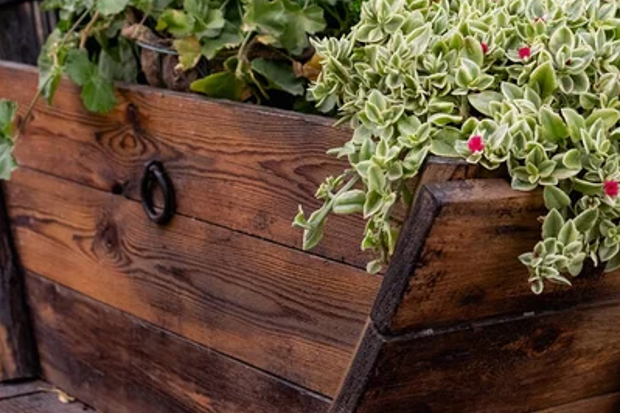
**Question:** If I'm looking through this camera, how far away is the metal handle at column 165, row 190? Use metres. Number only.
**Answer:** 1.73

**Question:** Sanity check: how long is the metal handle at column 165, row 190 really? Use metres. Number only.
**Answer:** 0.06

